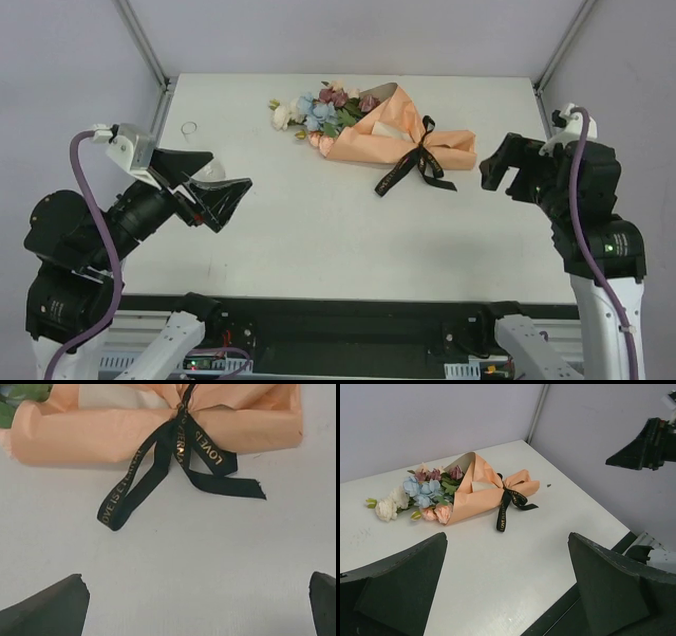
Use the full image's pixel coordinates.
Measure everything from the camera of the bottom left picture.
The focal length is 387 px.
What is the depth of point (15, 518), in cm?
55.5
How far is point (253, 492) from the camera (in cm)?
47.8
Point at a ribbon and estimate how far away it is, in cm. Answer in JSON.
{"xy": [181, 451], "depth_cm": 47.0}
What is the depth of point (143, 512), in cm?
50.8
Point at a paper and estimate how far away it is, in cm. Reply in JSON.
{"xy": [132, 402], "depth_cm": 48.3}
